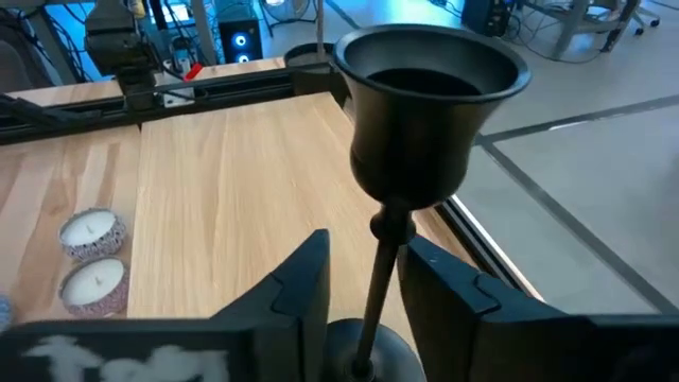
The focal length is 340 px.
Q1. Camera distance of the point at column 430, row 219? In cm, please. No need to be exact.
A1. 45cm

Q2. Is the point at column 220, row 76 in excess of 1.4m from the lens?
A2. No

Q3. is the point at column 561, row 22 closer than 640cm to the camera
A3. Yes

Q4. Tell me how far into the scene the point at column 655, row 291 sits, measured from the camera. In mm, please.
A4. 1349mm

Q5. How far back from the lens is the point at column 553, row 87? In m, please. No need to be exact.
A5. 2.54m

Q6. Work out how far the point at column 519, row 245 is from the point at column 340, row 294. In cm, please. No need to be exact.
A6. 152cm

